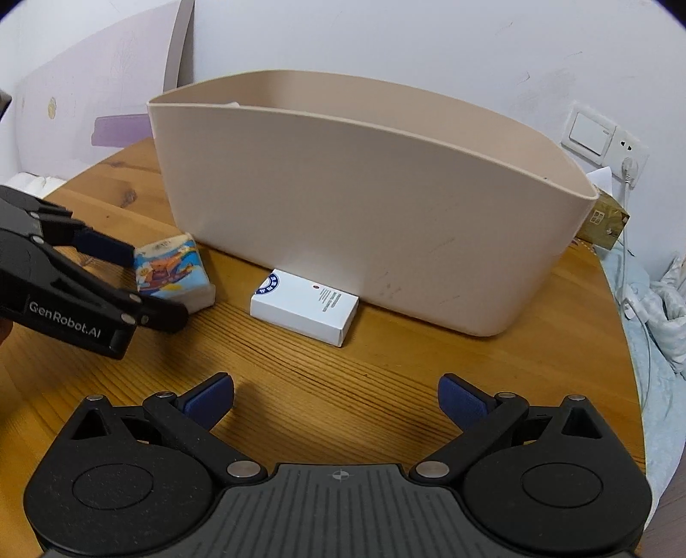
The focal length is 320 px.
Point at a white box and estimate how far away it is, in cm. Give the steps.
Pixel: (315, 310)
Endpoints: (257, 290), (350, 322)
Size in pixels = √((350 − 257)² + (322 − 290)²) = 98 px
Real size ≈ 6.0 cm
Distance from the camera = focal length × real size ÷ size in pixels = 320 × 6.0 ÷ 98 = 19.6 cm
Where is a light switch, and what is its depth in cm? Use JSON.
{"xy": [587, 132], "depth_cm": 35.6}
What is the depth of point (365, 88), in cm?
27.1
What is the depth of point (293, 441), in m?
0.144
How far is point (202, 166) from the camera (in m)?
0.165
